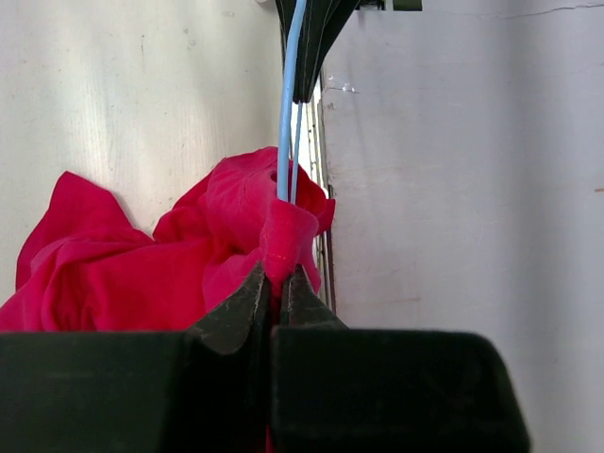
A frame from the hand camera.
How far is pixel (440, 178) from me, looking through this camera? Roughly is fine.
About 436 millimetres
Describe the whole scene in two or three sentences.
A crumpled piece of bright red fabric lies on a pale surface, with part of it gathered between the dark jaws of a gripper at the bottom of the photo. Light blue rod-like pieces and a black pointed part reach down from the top toward the fabric. The pale background on the right has some thin marks and scuffs.
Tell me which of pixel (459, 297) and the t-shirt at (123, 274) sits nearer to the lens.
The t-shirt at (123, 274)
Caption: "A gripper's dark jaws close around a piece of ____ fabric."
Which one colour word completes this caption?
Red
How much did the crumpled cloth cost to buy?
The photo doesn't show the cloth's price, so I can't tell.
